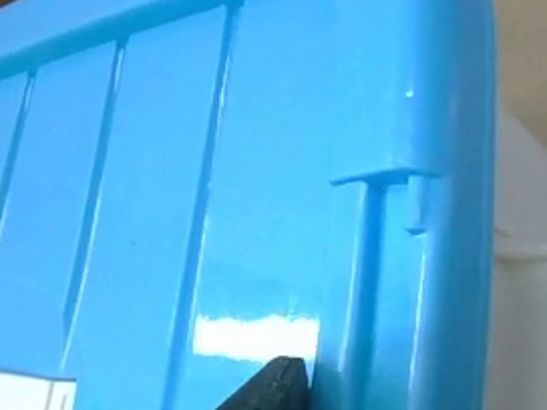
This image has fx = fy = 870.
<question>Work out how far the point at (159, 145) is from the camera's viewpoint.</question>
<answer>The point at (159, 145) sits about 205 millimetres away.</answer>
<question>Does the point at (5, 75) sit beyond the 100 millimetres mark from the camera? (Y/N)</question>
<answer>Y</answer>
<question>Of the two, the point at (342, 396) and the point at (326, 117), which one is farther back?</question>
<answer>the point at (326, 117)</answer>
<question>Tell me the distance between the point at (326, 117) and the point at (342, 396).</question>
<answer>About 58 millimetres apart.</answer>
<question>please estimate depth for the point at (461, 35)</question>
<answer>It's roughly 152 millimetres from the lens.</answer>
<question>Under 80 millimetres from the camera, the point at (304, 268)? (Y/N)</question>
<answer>N</answer>
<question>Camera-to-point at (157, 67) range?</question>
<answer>Estimated at 217 millimetres.</answer>
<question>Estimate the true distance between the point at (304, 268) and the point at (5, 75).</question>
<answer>Straight line: 147 millimetres.</answer>
